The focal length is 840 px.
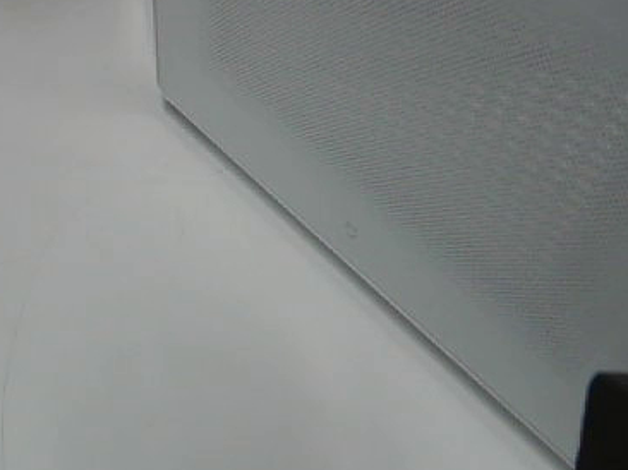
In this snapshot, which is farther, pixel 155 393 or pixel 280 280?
pixel 280 280

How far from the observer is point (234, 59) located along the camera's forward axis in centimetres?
46.1

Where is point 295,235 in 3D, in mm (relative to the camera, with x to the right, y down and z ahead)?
(-11, 1, 496)

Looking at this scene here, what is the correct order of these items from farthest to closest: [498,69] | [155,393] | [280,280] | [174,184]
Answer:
1. [174,184]
2. [280,280]
3. [155,393]
4. [498,69]

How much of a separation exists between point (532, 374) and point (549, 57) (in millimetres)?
155

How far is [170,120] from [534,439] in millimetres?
297

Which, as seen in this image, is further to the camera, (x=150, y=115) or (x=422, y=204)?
(x=150, y=115)

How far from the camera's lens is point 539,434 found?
0.414 metres

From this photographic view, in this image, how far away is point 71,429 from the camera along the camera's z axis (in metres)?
0.399

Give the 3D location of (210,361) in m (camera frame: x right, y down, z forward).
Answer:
(-0.053, 0.065, 0.432)

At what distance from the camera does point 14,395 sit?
40.8cm

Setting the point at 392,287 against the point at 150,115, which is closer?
the point at 392,287

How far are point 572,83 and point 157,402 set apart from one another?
0.792 feet

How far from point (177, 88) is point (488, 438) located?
278 millimetres

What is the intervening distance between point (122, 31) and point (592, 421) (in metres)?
0.551

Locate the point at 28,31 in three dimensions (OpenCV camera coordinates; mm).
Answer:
(-207, -147, 604)

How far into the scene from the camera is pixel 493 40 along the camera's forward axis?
31.6cm

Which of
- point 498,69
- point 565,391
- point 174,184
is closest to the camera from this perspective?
point 498,69

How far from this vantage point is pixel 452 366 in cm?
44.6

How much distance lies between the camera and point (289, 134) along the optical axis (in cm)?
45.4

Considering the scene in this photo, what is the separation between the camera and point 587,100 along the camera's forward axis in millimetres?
297

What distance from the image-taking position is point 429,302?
0.430 meters

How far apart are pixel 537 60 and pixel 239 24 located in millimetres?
186
